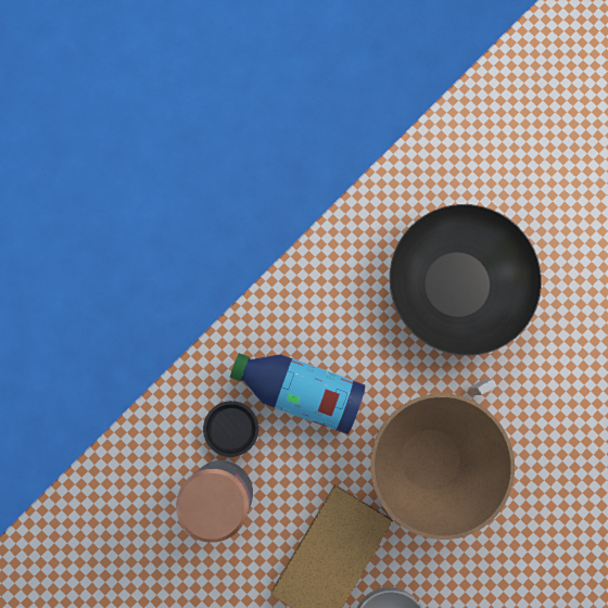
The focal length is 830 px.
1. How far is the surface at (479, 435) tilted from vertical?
Roughly 30 deg.
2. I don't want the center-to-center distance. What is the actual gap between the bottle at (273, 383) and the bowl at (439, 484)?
Roughly 2.9 centimeters.
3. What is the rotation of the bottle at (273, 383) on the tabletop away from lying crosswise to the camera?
Roughly 20 deg.
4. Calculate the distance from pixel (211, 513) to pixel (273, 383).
Roughly 15.3 centimeters.
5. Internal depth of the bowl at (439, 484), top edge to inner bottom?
Roughly 8.0 centimeters.
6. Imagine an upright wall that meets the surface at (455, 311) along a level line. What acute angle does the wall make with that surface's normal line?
Roughly 2 deg.
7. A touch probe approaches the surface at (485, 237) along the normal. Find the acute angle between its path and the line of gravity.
Roughly 38 deg.
